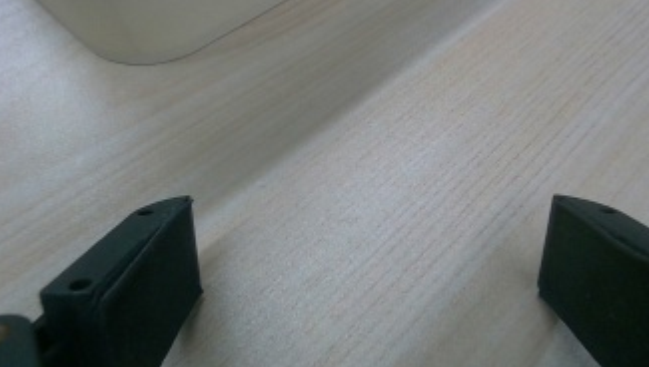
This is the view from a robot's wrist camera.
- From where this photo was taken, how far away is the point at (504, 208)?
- 11.5 cm
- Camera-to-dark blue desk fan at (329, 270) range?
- I'd need a view that shows the dark blue desk fan, and this one doesn't.
